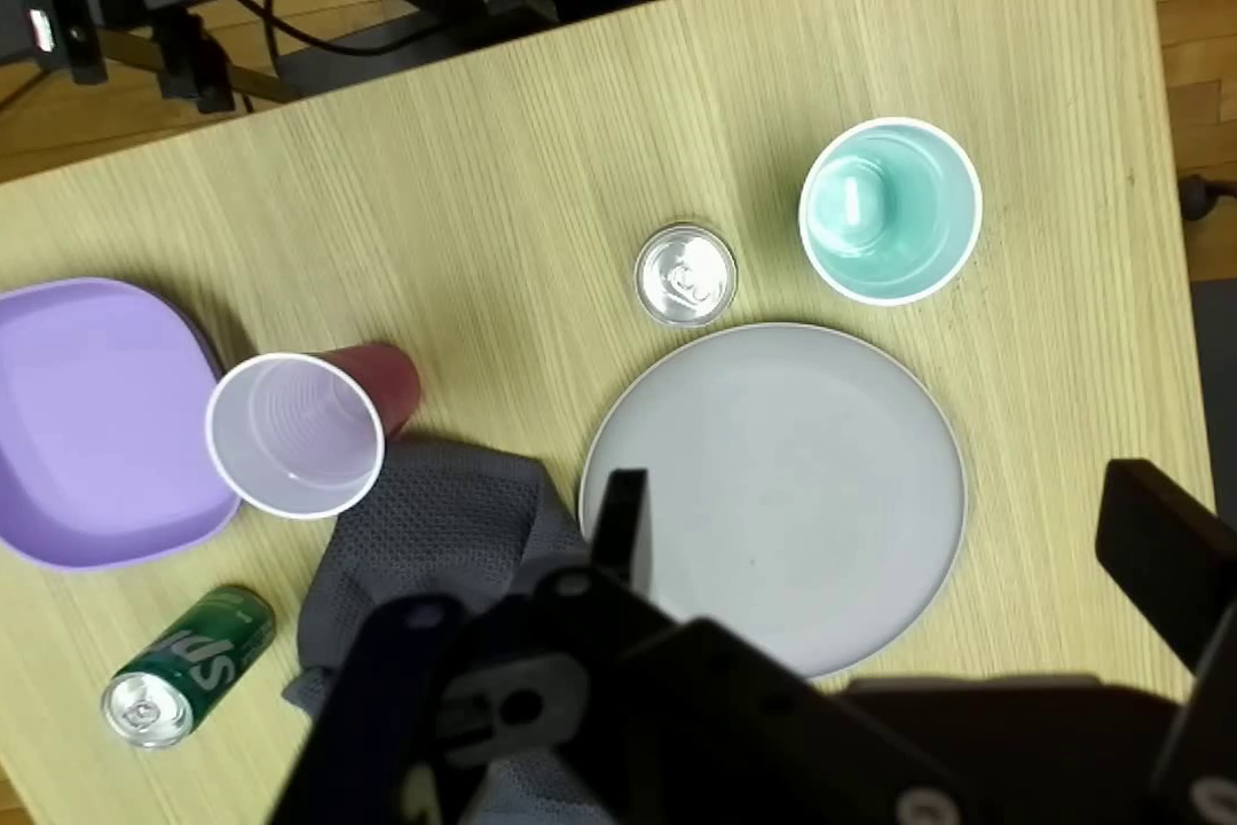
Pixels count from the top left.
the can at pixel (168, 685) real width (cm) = 5.5
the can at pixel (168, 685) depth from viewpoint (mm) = 494
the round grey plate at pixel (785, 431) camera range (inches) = 22.6
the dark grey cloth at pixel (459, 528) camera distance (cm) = 55.3
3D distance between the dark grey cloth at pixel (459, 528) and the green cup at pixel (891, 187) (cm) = 35.6
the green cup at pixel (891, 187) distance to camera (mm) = 533
